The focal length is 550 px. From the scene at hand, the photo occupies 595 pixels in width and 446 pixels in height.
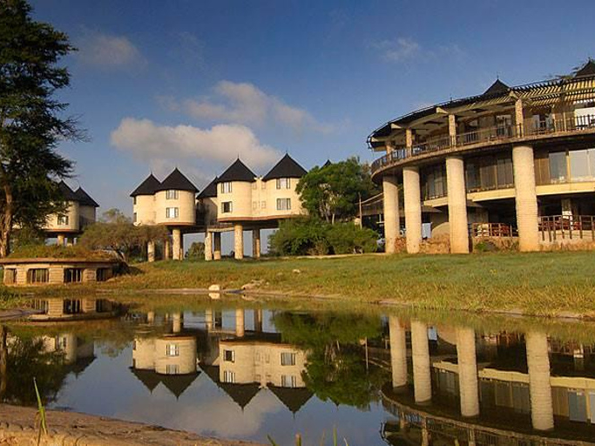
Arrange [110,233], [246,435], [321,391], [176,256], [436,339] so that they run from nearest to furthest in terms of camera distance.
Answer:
[246,435], [321,391], [436,339], [110,233], [176,256]

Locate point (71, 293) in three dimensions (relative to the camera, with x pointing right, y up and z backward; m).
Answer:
(-14.13, -4.40, -34.49)

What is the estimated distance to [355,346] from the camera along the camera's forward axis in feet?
42.3

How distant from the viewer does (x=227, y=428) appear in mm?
7027

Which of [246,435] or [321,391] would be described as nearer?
[246,435]

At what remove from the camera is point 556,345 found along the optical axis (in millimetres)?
11739

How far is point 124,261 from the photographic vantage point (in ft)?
141

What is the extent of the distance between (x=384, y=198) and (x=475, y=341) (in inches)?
1403

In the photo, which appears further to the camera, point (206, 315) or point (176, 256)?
point (176, 256)

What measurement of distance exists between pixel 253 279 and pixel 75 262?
1348 centimetres

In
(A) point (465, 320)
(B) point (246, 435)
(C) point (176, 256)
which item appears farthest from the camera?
(C) point (176, 256)

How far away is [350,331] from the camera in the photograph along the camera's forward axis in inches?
596

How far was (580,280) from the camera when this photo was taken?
1811 centimetres

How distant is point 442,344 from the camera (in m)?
12.6

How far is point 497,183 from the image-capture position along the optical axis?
40.0 metres

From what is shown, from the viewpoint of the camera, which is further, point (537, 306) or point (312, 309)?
point (312, 309)

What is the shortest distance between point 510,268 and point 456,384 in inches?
660

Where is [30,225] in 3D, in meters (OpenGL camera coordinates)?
(-15.22, -0.12, -31.50)

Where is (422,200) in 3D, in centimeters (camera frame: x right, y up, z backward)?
(1080, 192, -4698)

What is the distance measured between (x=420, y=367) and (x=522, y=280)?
11.5 meters

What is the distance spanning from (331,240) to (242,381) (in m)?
41.5

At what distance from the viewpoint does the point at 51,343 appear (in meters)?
14.0

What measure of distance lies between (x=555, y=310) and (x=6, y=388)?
1453 cm
